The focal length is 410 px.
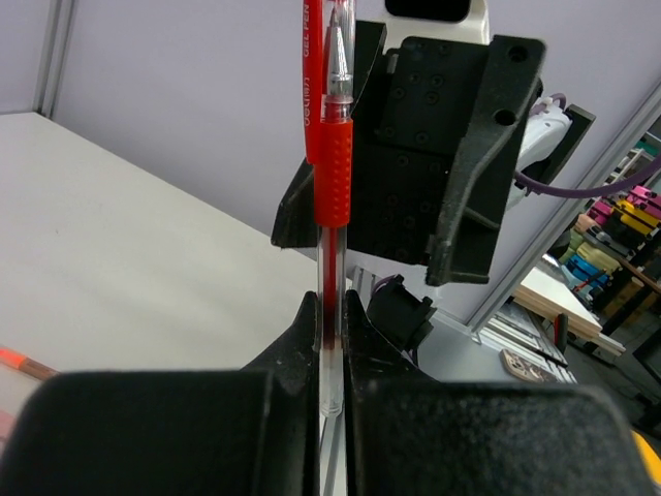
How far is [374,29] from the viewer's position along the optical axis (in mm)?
175

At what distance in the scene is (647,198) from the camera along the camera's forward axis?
13.489ft

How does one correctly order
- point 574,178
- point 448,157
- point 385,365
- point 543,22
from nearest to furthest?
1. point 385,365
2. point 448,157
3. point 543,22
4. point 574,178

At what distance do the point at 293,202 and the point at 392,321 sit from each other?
44.0 centimetres

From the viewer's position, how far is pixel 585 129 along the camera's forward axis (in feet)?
1.438

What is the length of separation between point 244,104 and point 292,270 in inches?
13.27

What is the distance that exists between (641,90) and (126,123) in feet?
3.169

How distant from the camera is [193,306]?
545mm

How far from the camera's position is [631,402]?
3.203 metres

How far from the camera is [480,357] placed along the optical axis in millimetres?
824

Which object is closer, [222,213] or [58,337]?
[58,337]

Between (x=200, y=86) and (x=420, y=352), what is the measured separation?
655mm

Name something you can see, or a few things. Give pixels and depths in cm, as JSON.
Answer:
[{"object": "red pen", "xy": [333, 166], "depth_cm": 11.2}]

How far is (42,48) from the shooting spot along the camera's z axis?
0.762 meters

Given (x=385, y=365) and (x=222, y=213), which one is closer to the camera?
(x=385, y=365)

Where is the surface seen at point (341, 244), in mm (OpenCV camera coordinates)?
(1, -2, 123)

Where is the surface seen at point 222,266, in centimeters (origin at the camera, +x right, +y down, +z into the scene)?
(-18.4, 2.6, 65.6)

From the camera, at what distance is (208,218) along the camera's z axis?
0.761 m
